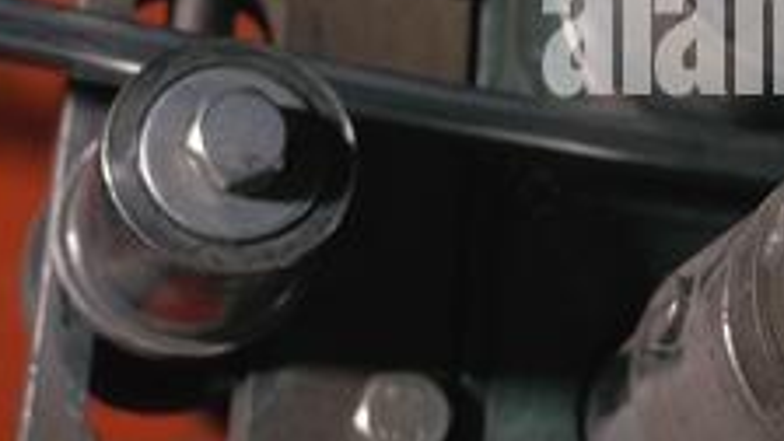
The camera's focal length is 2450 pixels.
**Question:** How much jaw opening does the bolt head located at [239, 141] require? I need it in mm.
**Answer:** approx. 29 mm

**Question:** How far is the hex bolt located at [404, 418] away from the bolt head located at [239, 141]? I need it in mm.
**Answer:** approx. 141 mm

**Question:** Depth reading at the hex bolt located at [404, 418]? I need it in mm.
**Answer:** approx. 800 mm

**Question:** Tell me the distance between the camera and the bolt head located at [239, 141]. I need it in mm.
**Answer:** approx. 699 mm

